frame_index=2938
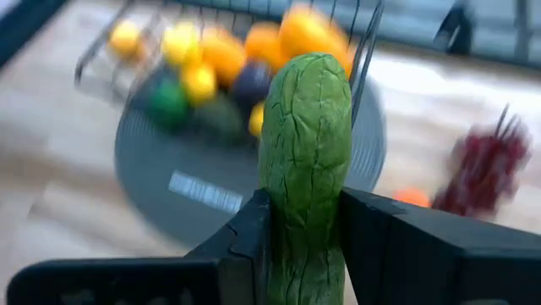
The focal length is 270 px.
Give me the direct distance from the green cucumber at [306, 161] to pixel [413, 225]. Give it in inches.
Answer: roughly 1.5 inches
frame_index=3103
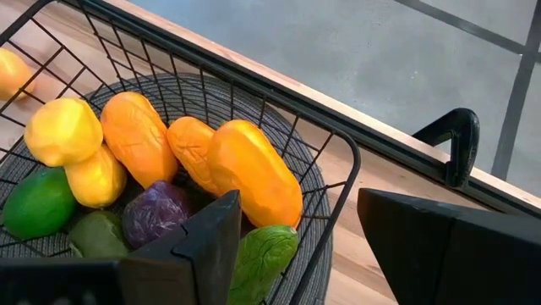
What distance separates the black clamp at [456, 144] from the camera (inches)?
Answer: roughly 12.2 inches
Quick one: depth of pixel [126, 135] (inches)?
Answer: roughly 10.4 inches
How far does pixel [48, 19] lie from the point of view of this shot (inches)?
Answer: roughly 13.9 inches
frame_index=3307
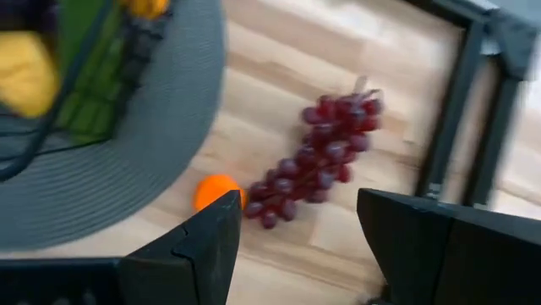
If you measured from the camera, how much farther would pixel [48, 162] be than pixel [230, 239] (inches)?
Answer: roughly 6.0 inches
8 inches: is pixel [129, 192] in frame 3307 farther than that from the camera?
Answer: yep
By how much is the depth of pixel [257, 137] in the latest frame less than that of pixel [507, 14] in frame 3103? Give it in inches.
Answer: 47.9 inches
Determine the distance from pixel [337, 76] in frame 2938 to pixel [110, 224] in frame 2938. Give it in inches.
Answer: roughly 13.5 inches
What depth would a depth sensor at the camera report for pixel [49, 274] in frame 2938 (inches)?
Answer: roughly 1.3 inches
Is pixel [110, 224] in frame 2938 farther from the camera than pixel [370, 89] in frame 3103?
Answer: nope
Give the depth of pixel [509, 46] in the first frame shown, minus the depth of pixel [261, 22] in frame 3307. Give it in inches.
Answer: 5.1 inches
